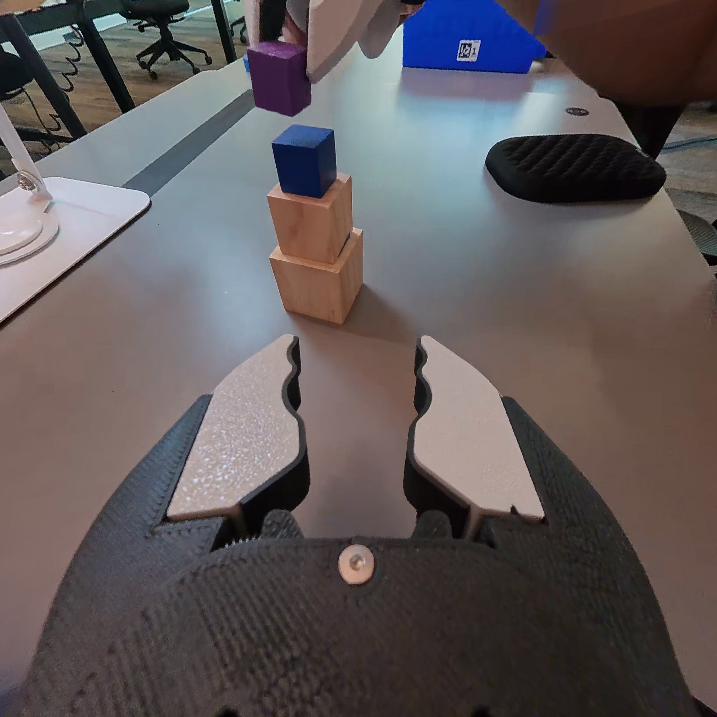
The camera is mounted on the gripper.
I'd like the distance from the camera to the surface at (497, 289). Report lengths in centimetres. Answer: 25.6 centimetres
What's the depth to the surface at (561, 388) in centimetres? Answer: 20.3 centimetres
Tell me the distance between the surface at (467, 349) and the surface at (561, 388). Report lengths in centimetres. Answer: 6.6 centimetres
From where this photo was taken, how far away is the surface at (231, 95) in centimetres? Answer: 52.6 centimetres
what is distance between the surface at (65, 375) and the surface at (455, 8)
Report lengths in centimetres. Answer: 85.4 centimetres
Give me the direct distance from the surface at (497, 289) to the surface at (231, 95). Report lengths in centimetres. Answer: 59.0 centimetres
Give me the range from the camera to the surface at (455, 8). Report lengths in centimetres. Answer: 56.7 centimetres
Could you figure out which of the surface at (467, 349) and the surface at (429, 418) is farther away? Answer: the surface at (467, 349)
